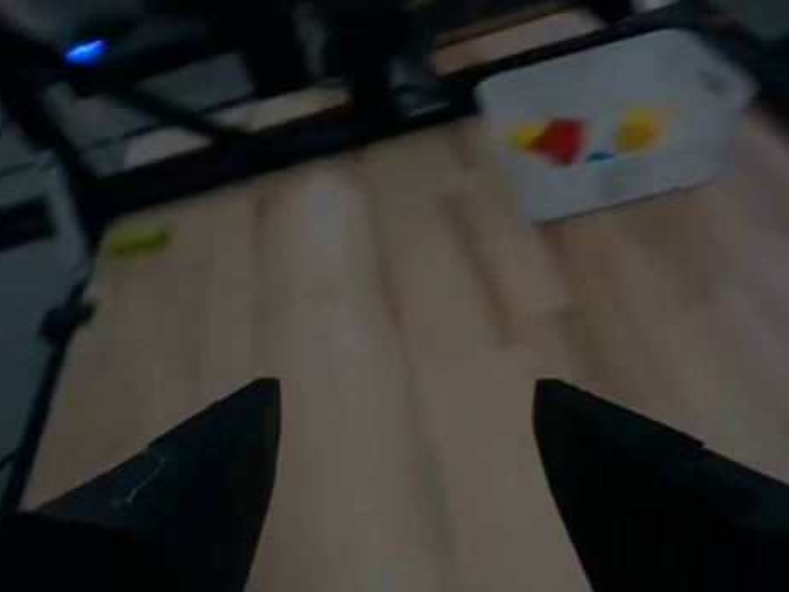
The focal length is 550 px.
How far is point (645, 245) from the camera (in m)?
0.455
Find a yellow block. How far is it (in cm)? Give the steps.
Position in the image: (638, 124)
Opposite edges: (616, 129), (660, 129)
Apparent span = 660 - 616 = 44 px
Physical span: about 4.0 cm
Distance = focal length * physical span / apparent span = 550 * 4.0 / 44 = 50.0 cm
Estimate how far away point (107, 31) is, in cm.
95.3
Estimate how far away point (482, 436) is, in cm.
38.2
